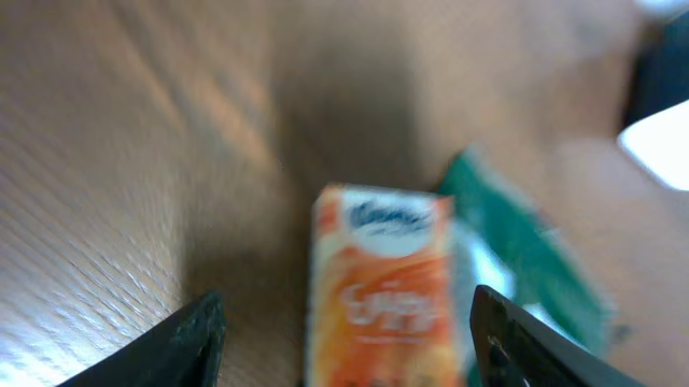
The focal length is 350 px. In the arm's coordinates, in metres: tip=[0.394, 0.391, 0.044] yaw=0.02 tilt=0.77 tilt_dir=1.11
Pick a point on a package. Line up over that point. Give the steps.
Package: pixel (383, 343)
Spot straight below the gripper: (318, 313)
Error right in the image: about 0.021 m
Error up in the image: about -0.009 m
Image right, in the arm's axes = (cos(yaw), sin(yaw)) = (cos(0.02), sin(0.02)) = (1.000, 0.020)
Image up, in the arm's axes = (-sin(yaw), cos(yaw)) = (-0.020, 1.000)
Move = error right * image right + error up * image up = 0.021 * (1.000, 0.020) + (-0.009) * (-0.020, 1.000) = (0.021, -0.009) m
Goal = tip + move = (0.394, 0.391) + (0.021, -0.009) = (0.415, 0.382) m
Distance to move = sqrt(0.021^2 + (-0.009)^2) = 0.023 m
Already lined up (within 0.02 m)? 0.023 >= 0.02, so no
